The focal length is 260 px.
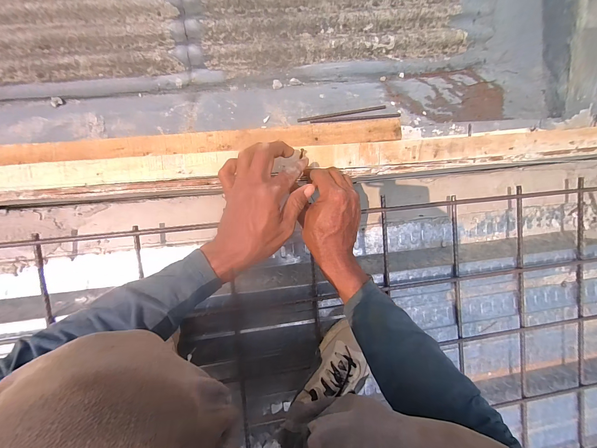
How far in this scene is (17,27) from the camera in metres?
0.74

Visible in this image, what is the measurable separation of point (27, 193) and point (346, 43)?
2.778 ft

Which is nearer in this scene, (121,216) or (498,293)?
(121,216)

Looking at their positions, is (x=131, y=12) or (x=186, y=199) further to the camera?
(x=131, y=12)

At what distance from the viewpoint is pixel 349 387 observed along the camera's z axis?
443mm

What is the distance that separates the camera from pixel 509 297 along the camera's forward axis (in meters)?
0.56

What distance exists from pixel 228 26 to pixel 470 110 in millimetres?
763

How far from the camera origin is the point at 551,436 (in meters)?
0.59

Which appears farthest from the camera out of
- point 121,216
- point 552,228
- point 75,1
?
point 75,1

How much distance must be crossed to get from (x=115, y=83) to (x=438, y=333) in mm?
1086

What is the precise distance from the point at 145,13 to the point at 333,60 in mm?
570

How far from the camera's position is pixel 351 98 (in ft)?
2.56

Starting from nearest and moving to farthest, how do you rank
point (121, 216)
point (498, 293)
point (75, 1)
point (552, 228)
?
point (121, 216)
point (498, 293)
point (552, 228)
point (75, 1)

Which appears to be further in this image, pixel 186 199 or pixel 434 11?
pixel 434 11

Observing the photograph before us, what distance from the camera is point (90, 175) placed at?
0.36m

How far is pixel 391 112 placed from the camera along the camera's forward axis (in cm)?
77.5

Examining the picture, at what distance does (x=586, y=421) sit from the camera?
604 mm

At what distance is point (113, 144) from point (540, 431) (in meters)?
1.16

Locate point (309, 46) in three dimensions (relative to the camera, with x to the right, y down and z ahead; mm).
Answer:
(34, -533, 784)

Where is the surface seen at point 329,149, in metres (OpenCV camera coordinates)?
(0.047, -0.115, 0.401)

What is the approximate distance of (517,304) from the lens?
22.27 inches

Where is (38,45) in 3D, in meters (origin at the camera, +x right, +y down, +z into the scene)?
(-0.743, -0.510, 0.745)

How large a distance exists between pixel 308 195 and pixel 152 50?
783mm
